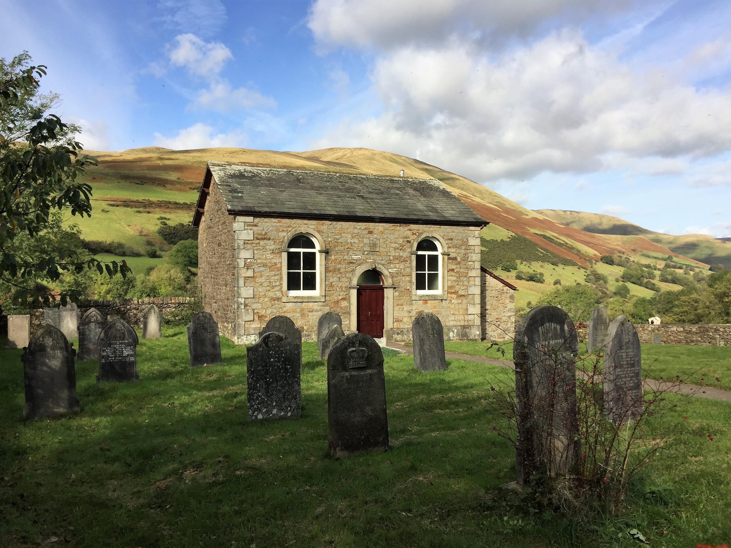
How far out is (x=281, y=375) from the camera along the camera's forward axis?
8.02 meters

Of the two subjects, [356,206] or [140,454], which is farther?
[356,206]

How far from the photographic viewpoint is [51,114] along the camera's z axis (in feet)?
13.2

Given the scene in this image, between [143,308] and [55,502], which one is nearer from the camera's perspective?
[55,502]

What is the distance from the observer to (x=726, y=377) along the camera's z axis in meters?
10.8

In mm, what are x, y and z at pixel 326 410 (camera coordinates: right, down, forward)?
(-697, 2455, 8609)

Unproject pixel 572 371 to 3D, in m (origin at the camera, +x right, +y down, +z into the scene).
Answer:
(1.96, 0.93, 4.56)

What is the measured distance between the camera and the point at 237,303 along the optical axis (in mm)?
16750

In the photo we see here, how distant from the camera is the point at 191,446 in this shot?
6.79 m

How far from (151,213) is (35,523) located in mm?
51604

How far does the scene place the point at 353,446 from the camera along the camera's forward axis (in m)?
6.10

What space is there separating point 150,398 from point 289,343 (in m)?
3.53

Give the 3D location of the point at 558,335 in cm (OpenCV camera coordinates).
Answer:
(191, 61, 477)

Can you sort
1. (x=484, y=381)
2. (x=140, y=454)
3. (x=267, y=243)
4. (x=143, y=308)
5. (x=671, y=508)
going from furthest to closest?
1. (x=143, y=308)
2. (x=267, y=243)
3. (x=484, y=381)
4. (x=140, y=454)
5. (x=671, y=508)

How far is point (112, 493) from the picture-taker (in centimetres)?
545

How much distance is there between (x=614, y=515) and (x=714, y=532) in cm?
71

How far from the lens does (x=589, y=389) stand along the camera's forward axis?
4312mm

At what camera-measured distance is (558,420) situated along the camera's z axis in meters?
4.46

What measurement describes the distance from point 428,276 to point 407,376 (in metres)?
9.12

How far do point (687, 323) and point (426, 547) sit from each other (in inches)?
1331

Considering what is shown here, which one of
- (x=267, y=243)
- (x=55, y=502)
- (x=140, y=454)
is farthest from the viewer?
(x=267, y=243)

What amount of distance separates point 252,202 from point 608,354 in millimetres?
13195
